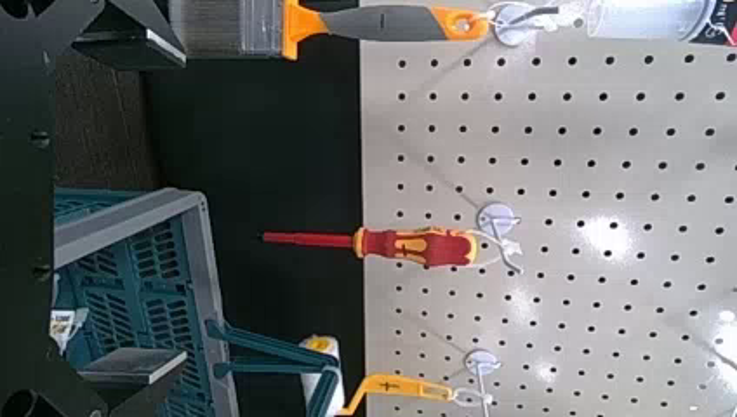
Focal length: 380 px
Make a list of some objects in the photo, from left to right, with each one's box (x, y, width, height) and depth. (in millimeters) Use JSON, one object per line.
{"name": "teal plastic basket", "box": [54, 189, 160, 228], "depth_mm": 342}
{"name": "red yellow screwdriver", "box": [262, 228, 216, 40], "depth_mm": 306}
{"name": "yellow paint roller", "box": [301, 335, 154, 82], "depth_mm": 404}
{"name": "white pegboard", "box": [362, 30, 375, 387], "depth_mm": 335}
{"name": "white pegboard hook", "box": [454, 349, 47, 68], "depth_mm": 427}
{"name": "white pegboard hook", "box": [469, 202, 54, 73], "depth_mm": 372}

